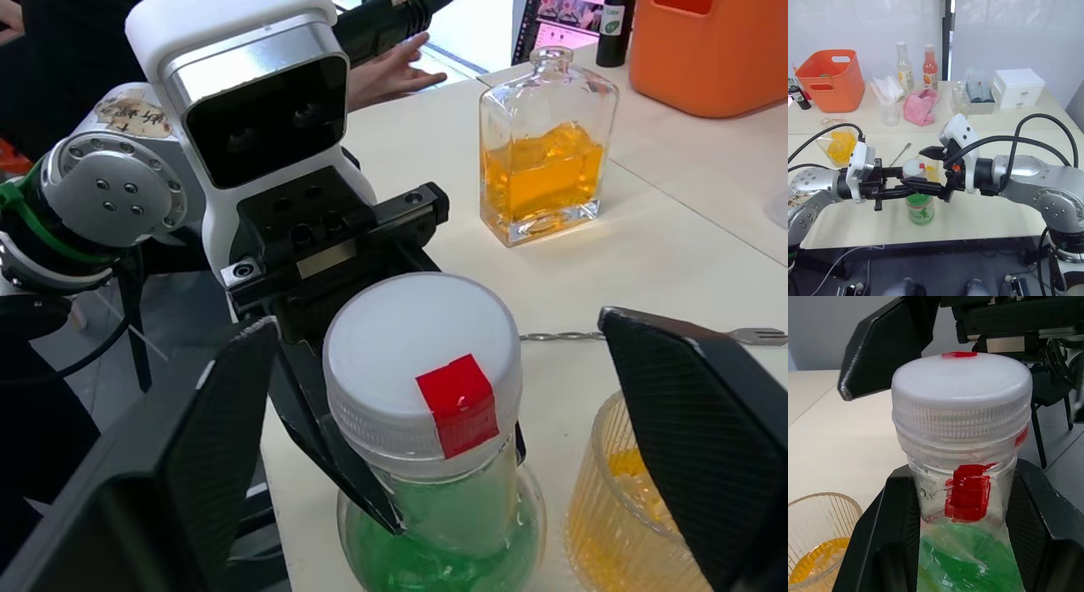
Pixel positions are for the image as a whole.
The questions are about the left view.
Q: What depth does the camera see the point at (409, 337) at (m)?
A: roughly 0.088 m
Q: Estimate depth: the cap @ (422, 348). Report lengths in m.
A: roughly 0.085 m
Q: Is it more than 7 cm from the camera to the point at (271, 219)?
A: yes
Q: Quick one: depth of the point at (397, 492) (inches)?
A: roughly 3.8 in
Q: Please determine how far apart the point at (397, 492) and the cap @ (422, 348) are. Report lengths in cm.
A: roughly 3.2 cm
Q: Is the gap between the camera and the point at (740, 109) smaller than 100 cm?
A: yes
